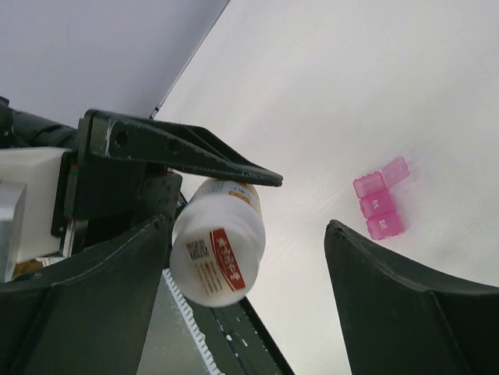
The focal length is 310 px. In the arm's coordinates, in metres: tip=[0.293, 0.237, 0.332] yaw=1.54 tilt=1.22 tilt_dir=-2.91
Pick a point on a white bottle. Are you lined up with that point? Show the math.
White bottle: at (219, 230)
Where the gripper would land if lowered straight down: (244, 224)
Offset right in the picture ≈ -0.001 m
Offset up in the picture ≈ -0.005 m
Picture right, in the arm's axes = (cos(yaw), sin(yaw)) = (cos(1.54), sin(1.54)) = (0.031, 1.000)
Picture up, in the arm's axes = (-sin(yaw), cos(yaw)) = (-1.000, 0.031)
Move = offset right × picture right + offset up × picture up = -0.001 × (0.031, 1.000) + (-0.005) × (-1.000, 0.031) = (0.005, -0.001) m
Target = tip + move = (0.293, 0.237) + (0.005, -0.001) = (0.298, 0.236) m
Distance to move = √(0.005² + (-0.001)²) = 0.005 m
Lined up (within 0.02 m)? 0.005 < 0.02, so yes
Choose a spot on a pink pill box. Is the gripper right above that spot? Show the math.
Pink pill box: at (378, 207)
Where the gripper would land if lowered straight down: (244, 224)
Offset right in the picture ≈ 0.000 m
Offset up in the picture ≈ 0.058 m
Picture right, in the arm's axes = (cos(yaw), sin(yaw)) = (cos(1.54), sin(1.54)) = (0.031, 1.000)
Picture up, in the arm's axes = (-sin(yaw), cos(yaw)) = (-1.000, 0.031)
Move = offset right × picture right + offset up × picture up = 0.000 × (0.031, 1.000) + 0.058 × (-1.000, 0.031) = (-0.058, 0.002) m
Target = tip + move = (0.293, 0.237) + (-0.058, 0.002) = (0.235, 0.239) m
Distance to move = √((-0.058)² + 0.002²) = 0.058 m
Lined up (within 0.02 m)? 0.058 ≥ 0.02, so no
